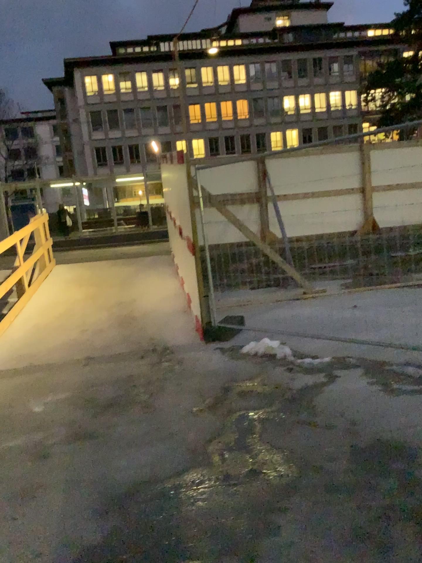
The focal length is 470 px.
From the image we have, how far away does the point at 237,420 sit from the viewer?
3.31 meters

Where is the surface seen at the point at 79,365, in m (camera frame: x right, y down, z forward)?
(-1.36, 0.94, 4.85)

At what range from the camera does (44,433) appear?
11.1ft

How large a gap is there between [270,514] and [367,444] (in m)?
0.85

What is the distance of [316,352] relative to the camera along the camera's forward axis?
177 inches

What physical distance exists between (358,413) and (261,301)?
196 cm

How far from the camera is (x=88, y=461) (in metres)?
2.92

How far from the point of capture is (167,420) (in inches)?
135

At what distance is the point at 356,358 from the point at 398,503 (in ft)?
6.81

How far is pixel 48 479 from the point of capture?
276cm

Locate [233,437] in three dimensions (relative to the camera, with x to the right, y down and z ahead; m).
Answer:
(0.15, 1.07, 3.06)

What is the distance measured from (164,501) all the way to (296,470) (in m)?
0.74

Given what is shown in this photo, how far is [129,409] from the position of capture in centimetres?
367

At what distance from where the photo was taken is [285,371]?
4.13 meters

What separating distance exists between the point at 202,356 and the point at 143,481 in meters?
2.15

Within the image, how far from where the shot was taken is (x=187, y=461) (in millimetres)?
2818

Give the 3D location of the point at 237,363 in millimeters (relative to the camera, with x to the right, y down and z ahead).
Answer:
(264, 845, 4492)
